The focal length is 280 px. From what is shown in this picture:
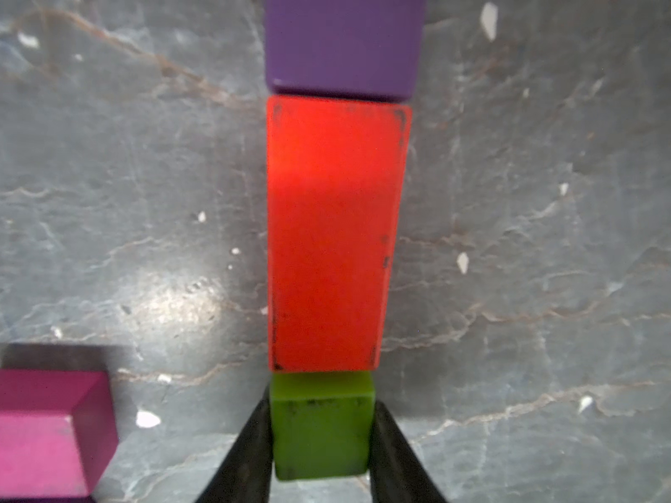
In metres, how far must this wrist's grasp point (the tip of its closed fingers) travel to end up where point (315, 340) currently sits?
0.039

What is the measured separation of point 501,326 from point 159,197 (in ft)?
0.355

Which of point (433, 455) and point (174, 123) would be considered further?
point (433, 455)

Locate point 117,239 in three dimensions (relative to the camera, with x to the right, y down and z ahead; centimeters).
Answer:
(-5.7, -0.3, 7.1)

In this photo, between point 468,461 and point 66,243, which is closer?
point 66,243

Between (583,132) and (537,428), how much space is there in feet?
0.327

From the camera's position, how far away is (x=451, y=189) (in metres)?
0.078

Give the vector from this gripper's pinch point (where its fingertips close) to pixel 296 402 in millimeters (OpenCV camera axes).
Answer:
(-8, -12, -18)

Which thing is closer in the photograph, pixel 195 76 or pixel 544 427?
pixel 195 76

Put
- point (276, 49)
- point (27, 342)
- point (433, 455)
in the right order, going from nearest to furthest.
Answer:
point (276, 49)
point (27, 342)
point (433, 455)

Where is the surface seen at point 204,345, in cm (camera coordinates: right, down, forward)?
(-4.0, 2.7, 8.4)

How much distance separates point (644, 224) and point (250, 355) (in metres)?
0.126

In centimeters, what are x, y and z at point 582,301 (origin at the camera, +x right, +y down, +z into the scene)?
(8.0, 1.5, 9.5)

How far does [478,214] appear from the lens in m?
0.082

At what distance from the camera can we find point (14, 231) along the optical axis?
2.67 inches

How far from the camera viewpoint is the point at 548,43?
0.070 m

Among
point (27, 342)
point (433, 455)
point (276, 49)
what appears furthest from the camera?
point (433, 455)

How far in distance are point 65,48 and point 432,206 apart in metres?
0.092

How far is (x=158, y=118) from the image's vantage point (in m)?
0.064

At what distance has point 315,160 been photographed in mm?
57

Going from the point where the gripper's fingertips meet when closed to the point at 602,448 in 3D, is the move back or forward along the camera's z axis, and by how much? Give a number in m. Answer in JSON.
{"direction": "forward", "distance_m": 0.024}

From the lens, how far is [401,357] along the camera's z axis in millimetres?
94

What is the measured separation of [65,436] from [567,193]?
0.495 feet

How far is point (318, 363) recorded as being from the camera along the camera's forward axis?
0.237 ft

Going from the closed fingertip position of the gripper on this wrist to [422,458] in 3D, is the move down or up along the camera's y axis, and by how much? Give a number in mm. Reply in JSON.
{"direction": "down", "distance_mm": 23}

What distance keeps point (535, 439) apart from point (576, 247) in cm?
7.4

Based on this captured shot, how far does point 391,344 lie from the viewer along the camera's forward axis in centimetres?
9.2
